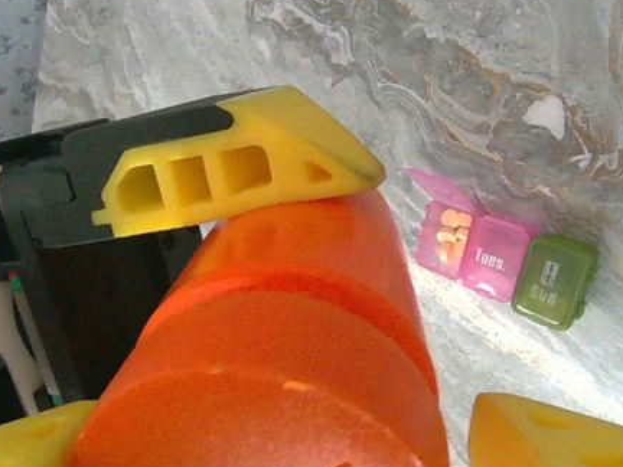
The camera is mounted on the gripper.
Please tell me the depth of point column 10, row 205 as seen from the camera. I'd estimate 13.0 centimeters.
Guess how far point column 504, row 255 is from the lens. Roughly 28.4 centimeters.
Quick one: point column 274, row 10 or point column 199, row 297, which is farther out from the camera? I think point column 274, row 10.
